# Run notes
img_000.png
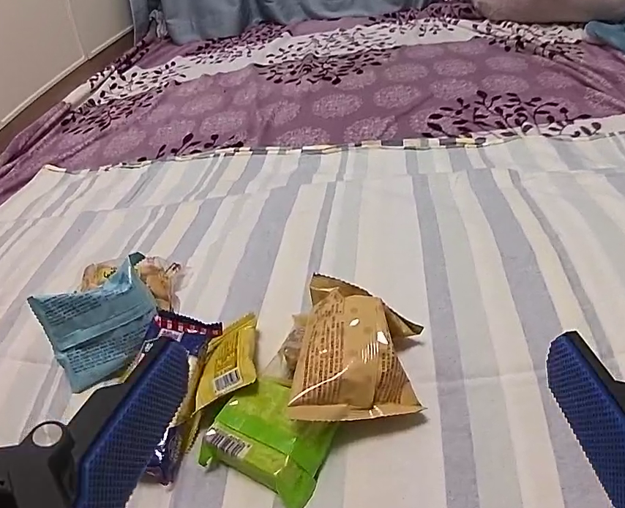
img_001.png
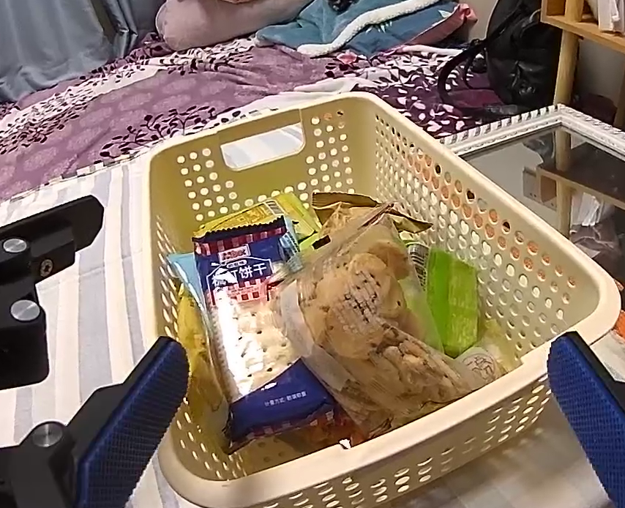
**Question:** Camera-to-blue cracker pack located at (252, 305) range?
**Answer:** 22.1 cm

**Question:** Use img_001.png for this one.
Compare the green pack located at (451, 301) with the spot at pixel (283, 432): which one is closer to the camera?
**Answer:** The spot at pixel (283, 432)

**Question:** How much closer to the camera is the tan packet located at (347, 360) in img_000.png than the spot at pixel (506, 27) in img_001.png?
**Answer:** 46.6 cm

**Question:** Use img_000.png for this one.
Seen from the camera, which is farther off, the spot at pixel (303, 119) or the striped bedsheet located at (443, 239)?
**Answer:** The spot at pixel (303, 119)

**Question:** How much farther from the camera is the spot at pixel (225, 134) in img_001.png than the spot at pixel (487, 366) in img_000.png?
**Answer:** 7.3 cm

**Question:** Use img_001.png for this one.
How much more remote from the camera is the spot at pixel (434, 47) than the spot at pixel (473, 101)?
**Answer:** 24.3 cm

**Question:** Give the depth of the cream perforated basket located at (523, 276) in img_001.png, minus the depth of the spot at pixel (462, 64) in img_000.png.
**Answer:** -67.6 cm

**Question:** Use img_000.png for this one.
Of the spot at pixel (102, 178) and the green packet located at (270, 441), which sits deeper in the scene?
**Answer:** The spot at pixel (102, 178)

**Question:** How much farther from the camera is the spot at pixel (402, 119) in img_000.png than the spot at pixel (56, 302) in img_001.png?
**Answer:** 36.7 cm

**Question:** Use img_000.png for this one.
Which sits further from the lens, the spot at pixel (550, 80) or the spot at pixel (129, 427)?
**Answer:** The spot at pixel (550, 80)

